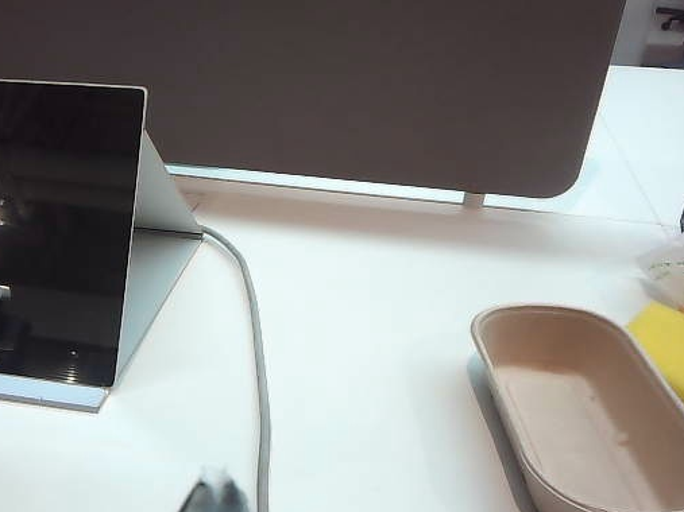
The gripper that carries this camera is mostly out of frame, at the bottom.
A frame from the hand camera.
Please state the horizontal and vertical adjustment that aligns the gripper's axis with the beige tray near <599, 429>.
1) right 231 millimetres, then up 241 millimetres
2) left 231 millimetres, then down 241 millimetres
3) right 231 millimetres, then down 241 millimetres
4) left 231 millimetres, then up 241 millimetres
3
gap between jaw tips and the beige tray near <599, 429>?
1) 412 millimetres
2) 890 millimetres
1
